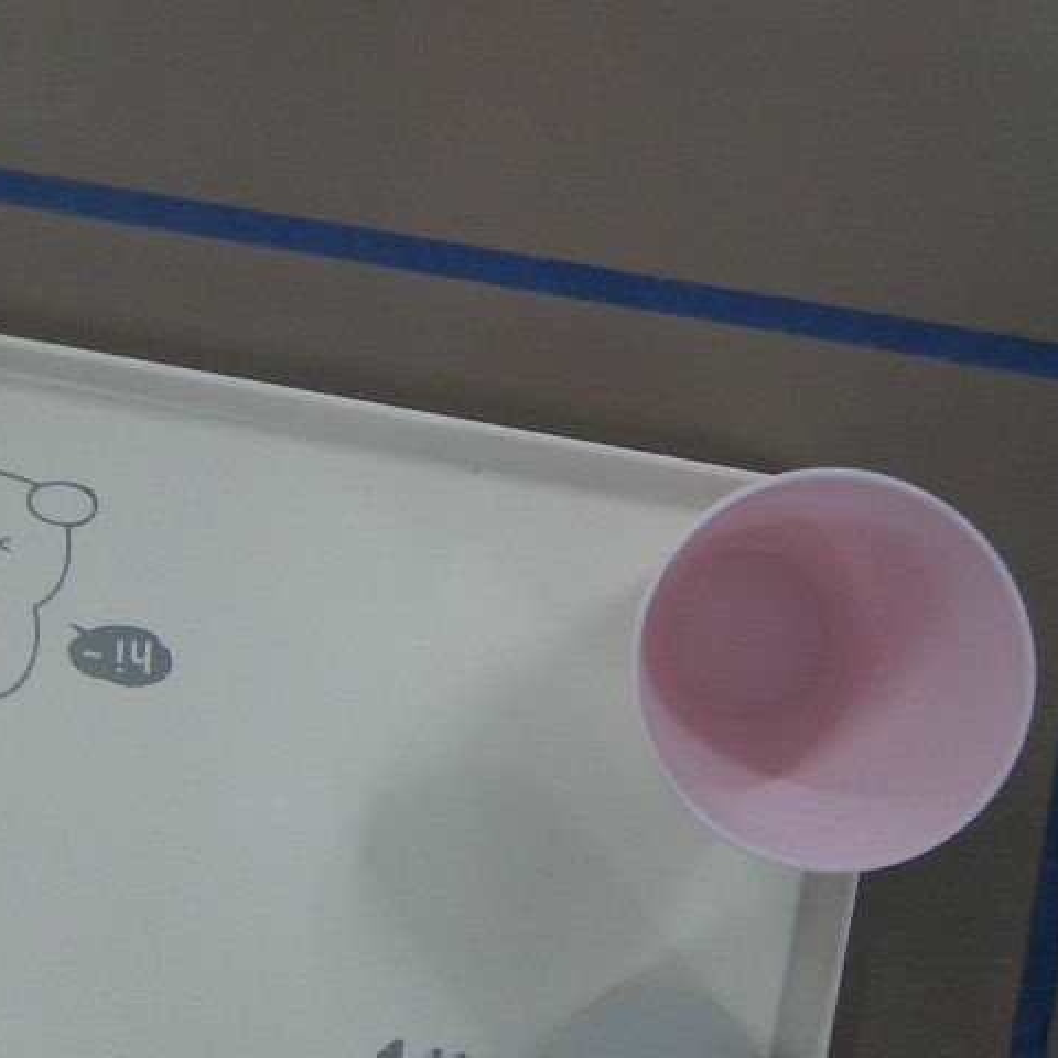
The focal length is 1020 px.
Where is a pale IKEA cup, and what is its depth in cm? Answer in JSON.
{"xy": [836, 649], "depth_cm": 26.7}
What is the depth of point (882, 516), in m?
0.211
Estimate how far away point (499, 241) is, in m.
0.282
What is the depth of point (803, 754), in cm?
25.1
